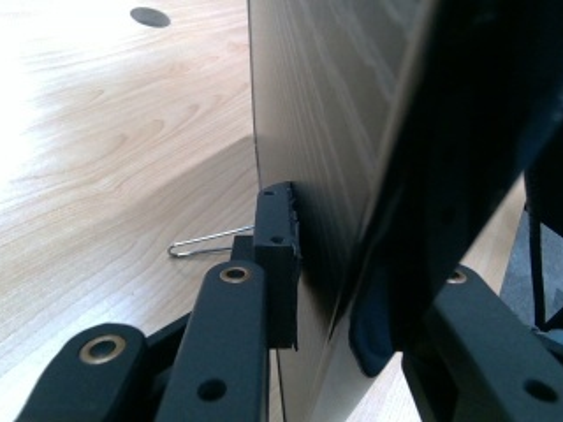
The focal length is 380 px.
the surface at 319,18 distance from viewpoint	3 inches
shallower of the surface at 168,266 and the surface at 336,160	the surface at 336,160
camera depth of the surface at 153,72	16 inches
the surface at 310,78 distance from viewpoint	3 inches
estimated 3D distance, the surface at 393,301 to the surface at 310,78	2 inches
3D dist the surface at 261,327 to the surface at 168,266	9 inches
